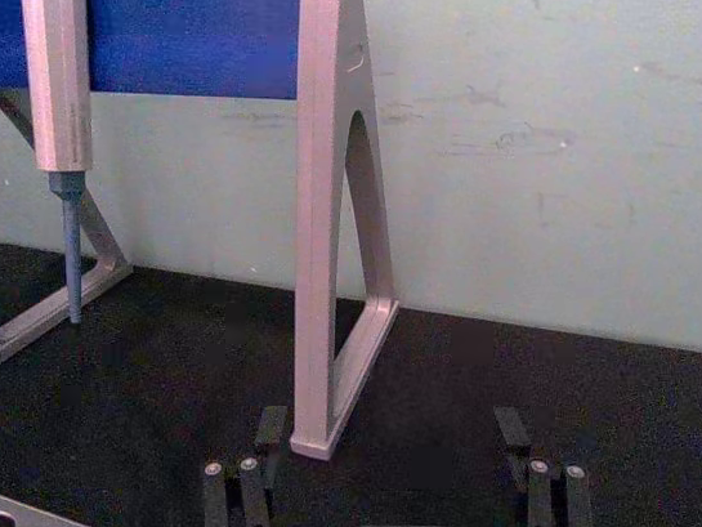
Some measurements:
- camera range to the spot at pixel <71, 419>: 35.1 cm
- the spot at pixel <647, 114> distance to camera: 32.9 cm
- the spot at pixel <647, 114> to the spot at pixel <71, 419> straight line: 44.1 cm
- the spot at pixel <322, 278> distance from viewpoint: 27.9 cm
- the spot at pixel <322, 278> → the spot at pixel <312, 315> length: 2.3 cm
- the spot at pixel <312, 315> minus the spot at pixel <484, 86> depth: -6.4 cm
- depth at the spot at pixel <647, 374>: 36.3 cm
